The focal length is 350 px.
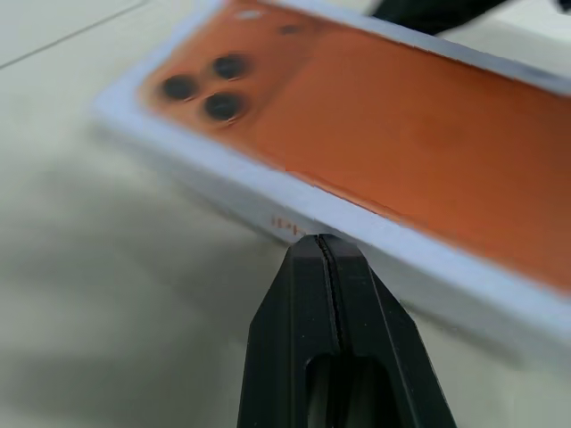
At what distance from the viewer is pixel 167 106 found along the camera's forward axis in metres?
0.109

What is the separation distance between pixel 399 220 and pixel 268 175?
3.6cm

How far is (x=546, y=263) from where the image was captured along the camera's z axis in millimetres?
83

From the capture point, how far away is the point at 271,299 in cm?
6.8

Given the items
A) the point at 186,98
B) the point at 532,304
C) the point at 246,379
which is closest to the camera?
the point at 246,379

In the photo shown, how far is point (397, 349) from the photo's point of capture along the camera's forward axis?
0.057 m

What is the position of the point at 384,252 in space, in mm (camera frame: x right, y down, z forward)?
(24, 9, 86)

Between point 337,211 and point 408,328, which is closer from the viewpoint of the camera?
point 408,328

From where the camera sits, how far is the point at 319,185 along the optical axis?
0.095 metres

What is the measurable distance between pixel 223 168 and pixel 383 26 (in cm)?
7.9

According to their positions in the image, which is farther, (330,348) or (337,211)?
(337,211)

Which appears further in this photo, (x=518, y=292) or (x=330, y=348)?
(x=518, y=292)

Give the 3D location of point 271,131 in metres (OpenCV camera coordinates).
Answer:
(-0.004, -0.025, 0.105)

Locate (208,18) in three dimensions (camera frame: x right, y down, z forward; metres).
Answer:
(-0.028, -0.072, 0.127)

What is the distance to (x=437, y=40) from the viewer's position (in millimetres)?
122

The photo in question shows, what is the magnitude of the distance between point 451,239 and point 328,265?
3.6 cm

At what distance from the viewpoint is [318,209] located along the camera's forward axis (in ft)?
0.298

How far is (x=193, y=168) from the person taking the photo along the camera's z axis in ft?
0.335

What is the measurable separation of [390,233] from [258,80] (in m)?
0.064

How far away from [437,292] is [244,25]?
0.354 ft

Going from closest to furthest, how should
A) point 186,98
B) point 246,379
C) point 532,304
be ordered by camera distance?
1. point 246,379
2. point 532,304
3. point 186,98

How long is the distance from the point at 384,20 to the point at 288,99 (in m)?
0.055

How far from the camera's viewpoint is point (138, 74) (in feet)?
0.382
